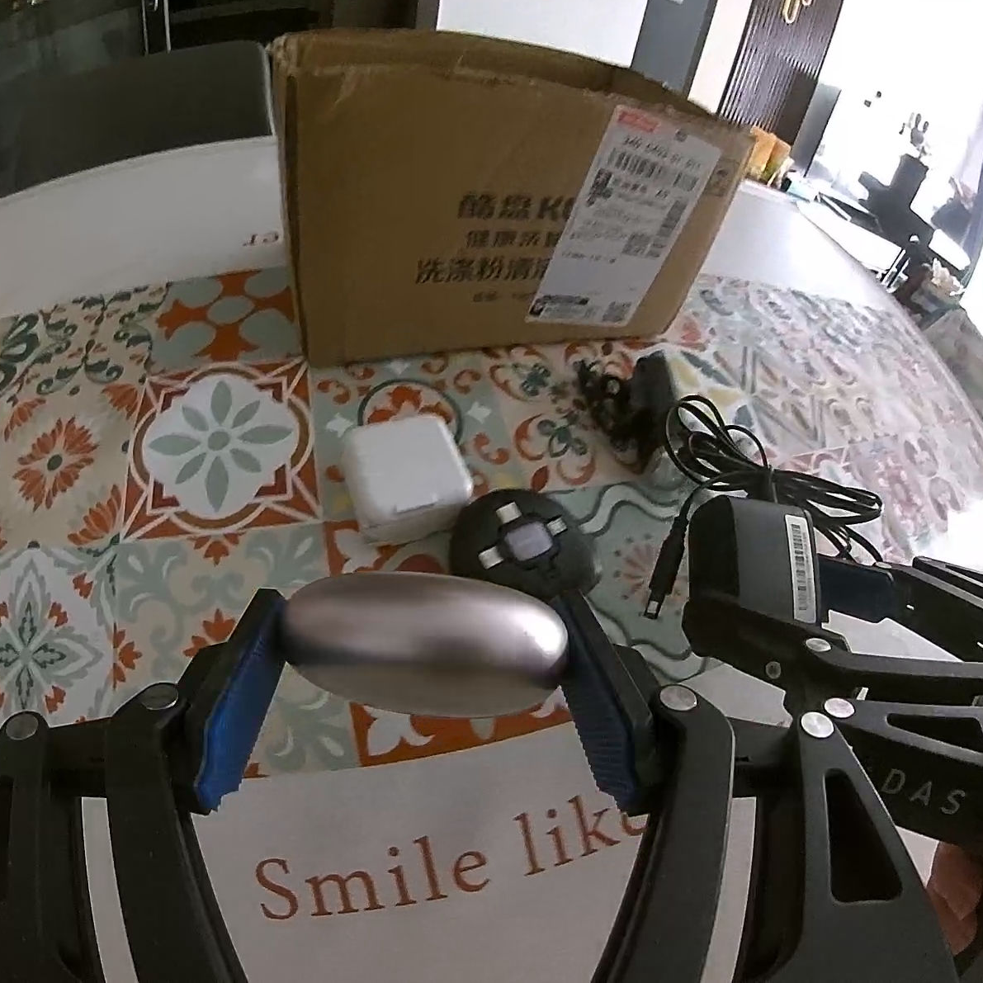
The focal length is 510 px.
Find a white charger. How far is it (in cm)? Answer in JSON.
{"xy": [407, 474], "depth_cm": 19.5}
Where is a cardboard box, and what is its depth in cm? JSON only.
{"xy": [434, 158], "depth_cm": 17.0}
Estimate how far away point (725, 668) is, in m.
0.19
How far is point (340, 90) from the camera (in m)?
0.14
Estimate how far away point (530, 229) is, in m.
0.21
